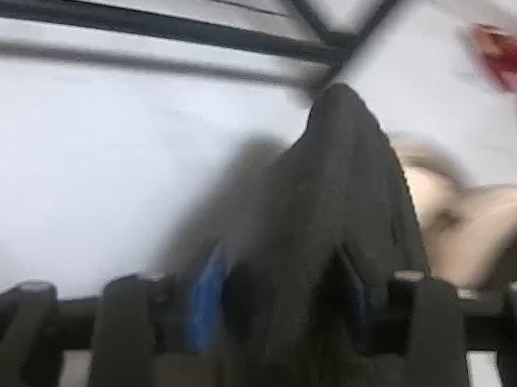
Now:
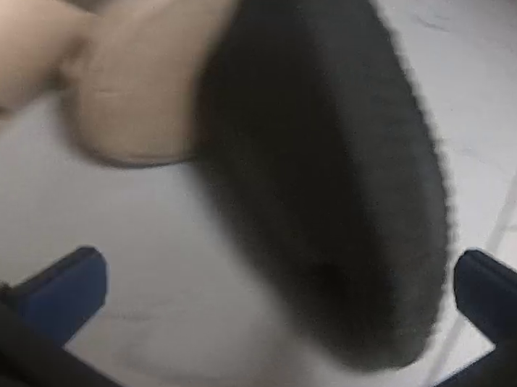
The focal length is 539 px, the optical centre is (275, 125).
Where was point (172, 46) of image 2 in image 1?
[495, 228]
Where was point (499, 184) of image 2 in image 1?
out of view
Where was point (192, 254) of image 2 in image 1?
hidden
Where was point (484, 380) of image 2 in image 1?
on the gripper
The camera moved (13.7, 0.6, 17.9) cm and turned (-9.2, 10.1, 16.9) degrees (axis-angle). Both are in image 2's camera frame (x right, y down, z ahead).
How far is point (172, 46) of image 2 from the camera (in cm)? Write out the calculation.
In image 1: (495, 228)
Lens distortion: too large to triangulate
Depth by eye ≈ 20.4 cm
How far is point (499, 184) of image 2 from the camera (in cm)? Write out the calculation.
In image 1: out of view, so can't triangulate
Depth by eye ≈ 39.4 cm
